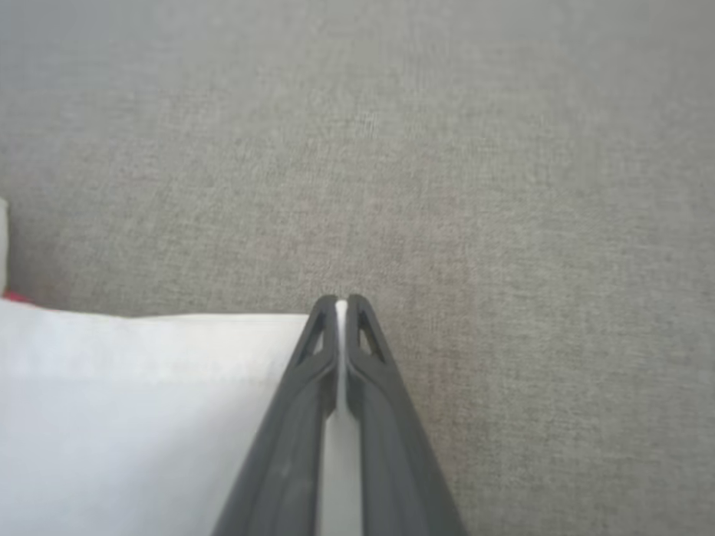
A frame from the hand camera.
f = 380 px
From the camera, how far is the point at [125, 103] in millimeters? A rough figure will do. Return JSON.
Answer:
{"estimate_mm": 165}
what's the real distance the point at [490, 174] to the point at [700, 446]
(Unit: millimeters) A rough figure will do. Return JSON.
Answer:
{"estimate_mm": 102}
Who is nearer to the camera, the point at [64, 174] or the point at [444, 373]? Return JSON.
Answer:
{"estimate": "point at [444, 373]"}
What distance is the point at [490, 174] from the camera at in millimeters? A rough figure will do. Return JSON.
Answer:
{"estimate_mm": 139}
